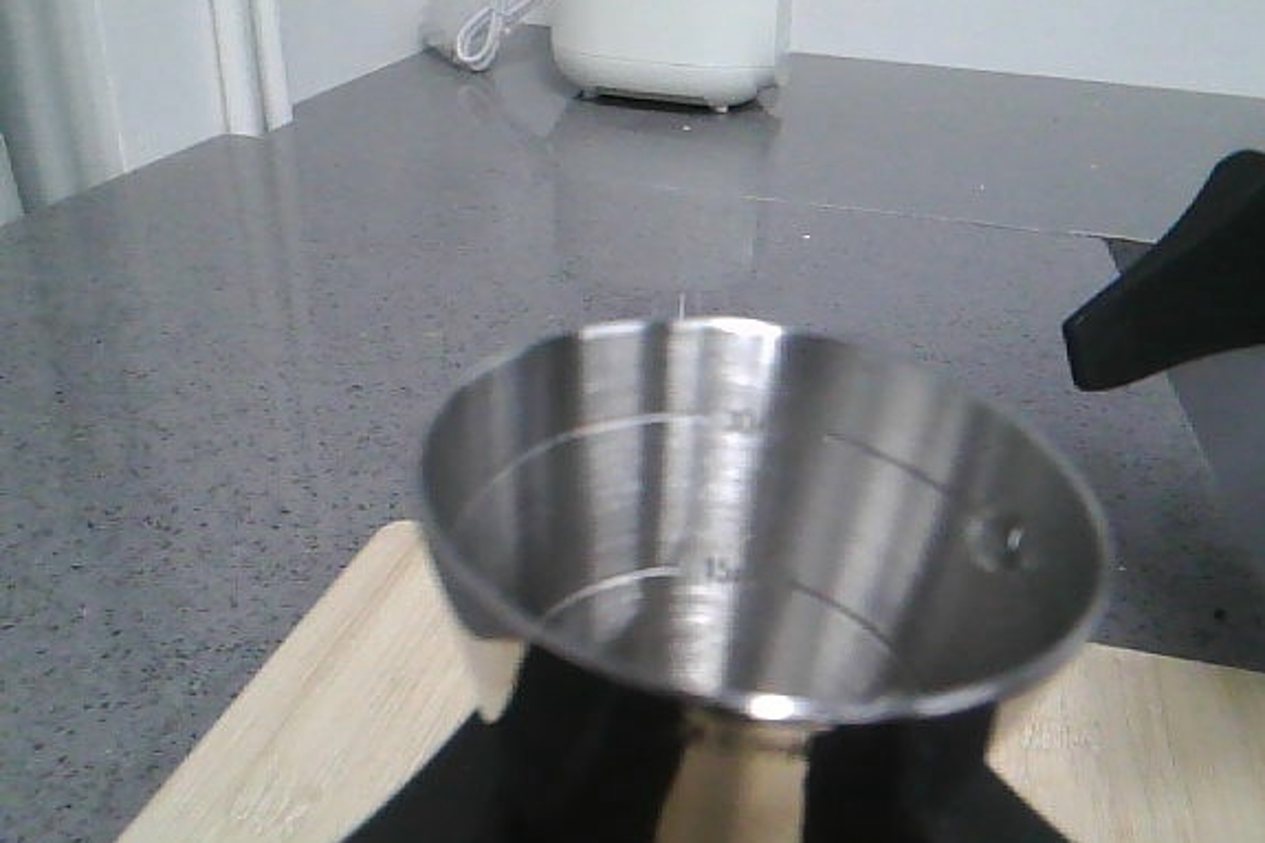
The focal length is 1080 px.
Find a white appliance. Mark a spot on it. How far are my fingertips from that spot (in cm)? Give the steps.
Where the fingertips would meet: at (701, 714), depth ≈ 11.6 cm
White appliance: at (672, 9), depth ≈ 91.2 cm
Forward = object depth - fingertip depth = 91.2 - 11.6 = 79.6 cm
Right of the fingertips ≈ -2.7 cm
Down from the fingertips ≈ -36.4 cm
Straight-line distance = sqrt(forward^2 + right^2 + down^2) = sqrt(79.6^2 + (-2.7)^2 + (-36.4)^2) = 87.6 cm
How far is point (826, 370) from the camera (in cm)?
9.9
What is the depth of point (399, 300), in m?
0.556
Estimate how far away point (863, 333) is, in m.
0.558
